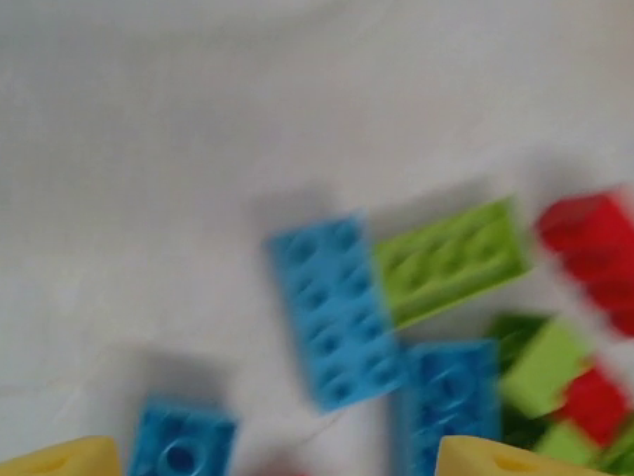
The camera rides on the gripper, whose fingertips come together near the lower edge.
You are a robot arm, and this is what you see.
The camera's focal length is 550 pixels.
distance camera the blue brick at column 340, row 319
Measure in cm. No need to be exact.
19cm

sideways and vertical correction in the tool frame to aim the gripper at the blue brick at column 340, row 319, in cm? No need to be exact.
2cm to the right and 3cm down

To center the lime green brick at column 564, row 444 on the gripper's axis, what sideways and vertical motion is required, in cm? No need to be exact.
10cm to the right and 7cm down

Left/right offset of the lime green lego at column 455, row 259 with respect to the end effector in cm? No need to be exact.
7cm to the right

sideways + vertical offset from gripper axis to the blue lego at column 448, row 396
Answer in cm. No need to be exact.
6cm to the right and 6cm down

